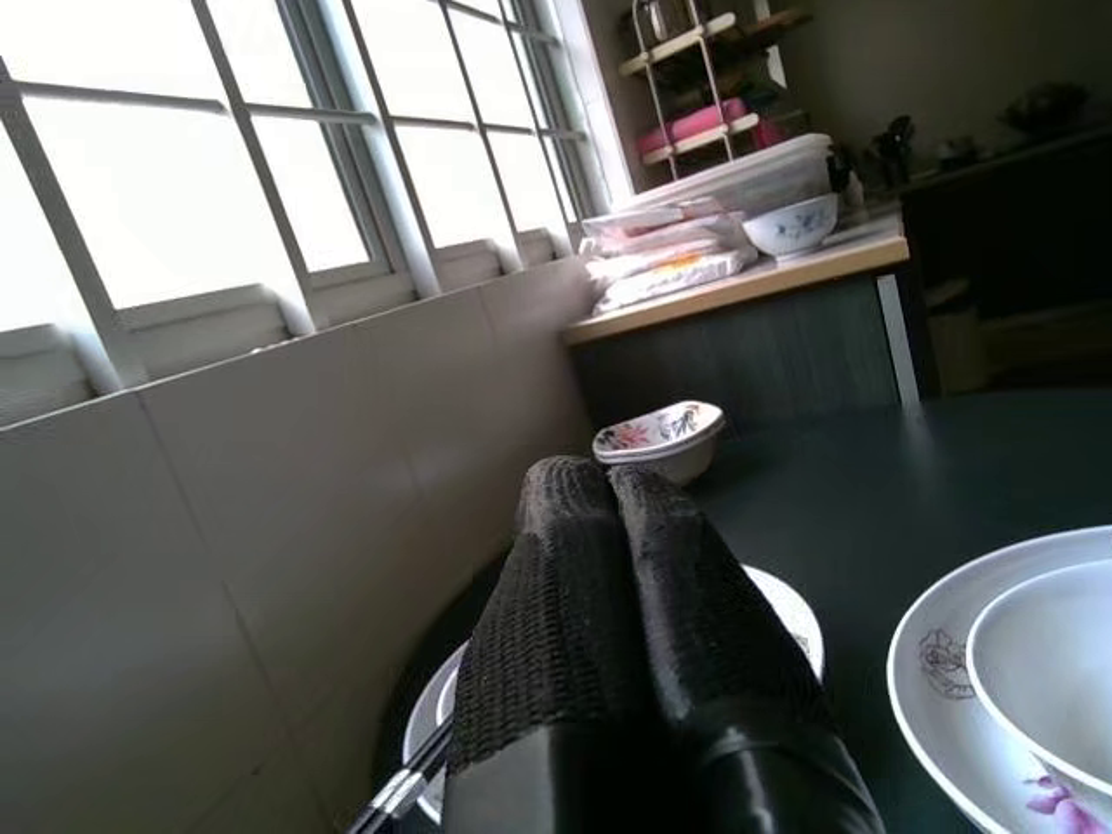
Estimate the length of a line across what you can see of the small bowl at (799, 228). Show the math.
True span ≈ 9.5 cm
Opposite edges: (754, 244), (837, 216)
Span in the image = √((837 − 754)² + (244 − 216)²) = 88 px
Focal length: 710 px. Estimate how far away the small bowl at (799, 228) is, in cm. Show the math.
Distance from the camera = focal length × true span / span in the image = 710 × 9.5 / 88 = 76.6 cm
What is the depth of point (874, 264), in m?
0.719
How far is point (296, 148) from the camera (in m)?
0.695
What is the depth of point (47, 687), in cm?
33.7
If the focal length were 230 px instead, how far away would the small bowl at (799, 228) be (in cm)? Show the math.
Distance from the camera = focal length × true span / span in the image = 230 × 9.5 / 88 = 24.8 cm
